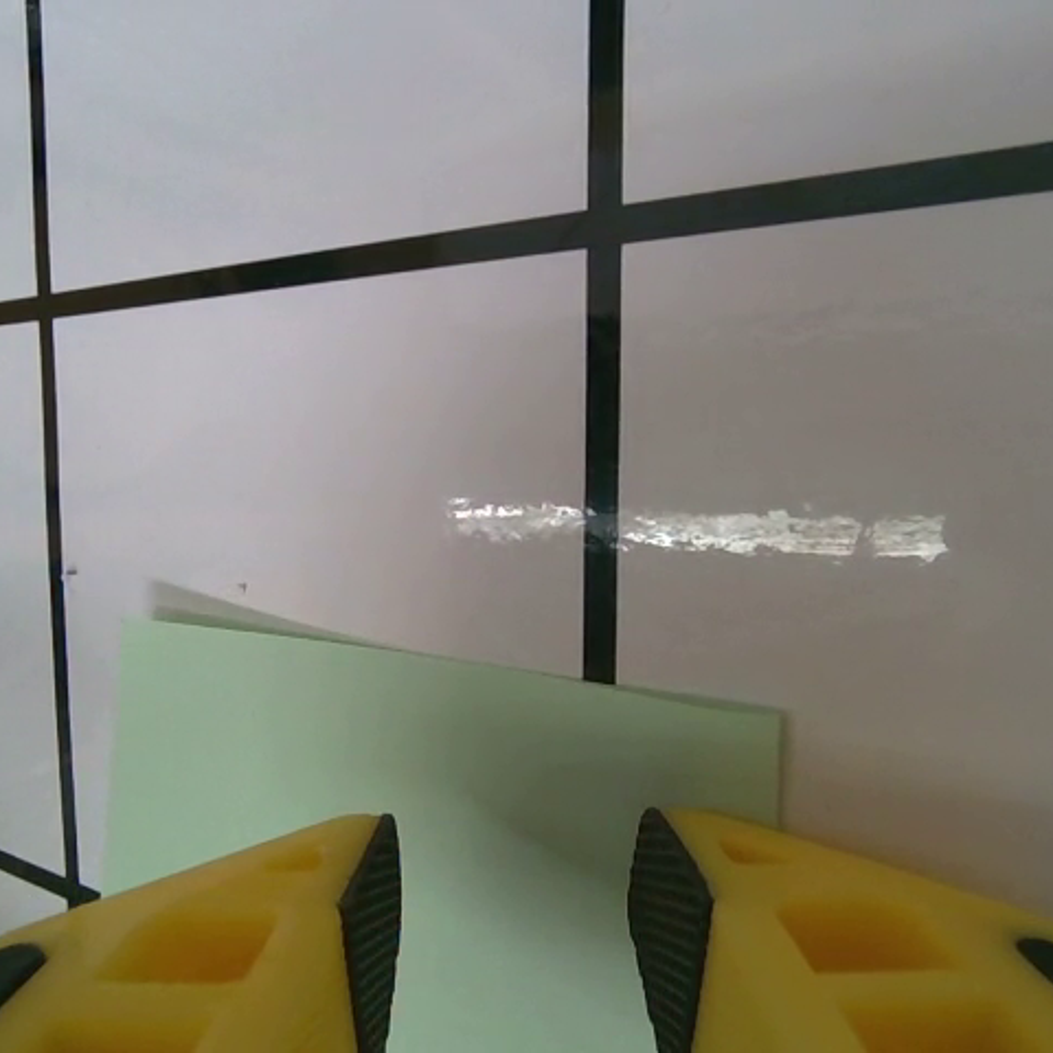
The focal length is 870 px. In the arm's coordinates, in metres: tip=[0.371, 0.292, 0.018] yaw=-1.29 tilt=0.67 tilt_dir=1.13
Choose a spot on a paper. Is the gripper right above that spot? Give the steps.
Paper: pixel (442, 725)
Where the gripper would land: (556, 834)
Offset right in the picture ≈ -0.016 m
Offset up in the picture ≈ 0.011 m
Picture right, in the arm's axes = (cos(yaw), sin(yaw)) = (cos(-1.29), sin(-1.29)) = (0.277, -0.961)
Picture up, in the arm's axes = (-sin(yaw), cos(yaw)) = (0.961, 0.277)
Move = offset right * picture right + offset up * picture up = -0.016 * (0.277, -0.961) + 0.011 * (0.961, 0.277) = (0.006, 0.018) m
New position = tip + move = (0.371, 0.292) + (0.006, 0.018) = (0.377, 0.310) m
Length of the move = sqrt(0.006^2 + 0.018^2) = 0.019 m
Lined up (within 0.02 m)? 0.019 < 0.02, so yes
